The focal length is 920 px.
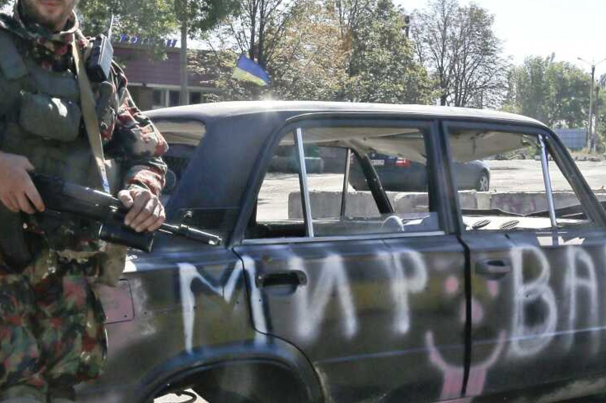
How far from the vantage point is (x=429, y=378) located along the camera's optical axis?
142 inches

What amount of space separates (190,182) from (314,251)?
509mm

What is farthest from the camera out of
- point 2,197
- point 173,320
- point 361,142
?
point 361,142

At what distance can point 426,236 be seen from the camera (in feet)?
12.2

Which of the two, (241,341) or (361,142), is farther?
(361,142)

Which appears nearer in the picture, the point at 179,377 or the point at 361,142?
the point at 179,377

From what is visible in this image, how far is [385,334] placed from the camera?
345cm

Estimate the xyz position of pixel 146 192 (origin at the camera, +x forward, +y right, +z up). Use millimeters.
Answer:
(2590, -445, 25)

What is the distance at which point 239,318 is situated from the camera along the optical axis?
306 cm

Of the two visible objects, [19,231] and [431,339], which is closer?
[19,231]

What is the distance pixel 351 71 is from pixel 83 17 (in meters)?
30.2

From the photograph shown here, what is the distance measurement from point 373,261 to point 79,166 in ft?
3.99

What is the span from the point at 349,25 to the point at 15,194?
51.8 m

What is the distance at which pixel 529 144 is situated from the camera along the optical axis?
4354 millimetres

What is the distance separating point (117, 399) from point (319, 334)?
31.1 inches

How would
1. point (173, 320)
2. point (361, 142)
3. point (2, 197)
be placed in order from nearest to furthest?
point (2, 197)
point (173, 320)
point (361, 142)

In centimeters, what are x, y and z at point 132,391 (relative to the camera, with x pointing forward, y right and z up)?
(284, -54, -60)

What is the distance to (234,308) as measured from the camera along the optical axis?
3048 mm

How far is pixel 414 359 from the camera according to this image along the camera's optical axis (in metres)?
3.54

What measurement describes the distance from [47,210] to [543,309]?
230 cm

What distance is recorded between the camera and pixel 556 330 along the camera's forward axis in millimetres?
4039

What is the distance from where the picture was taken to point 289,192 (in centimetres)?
353

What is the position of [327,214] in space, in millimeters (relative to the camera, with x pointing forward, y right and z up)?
(4155, 109, -60)
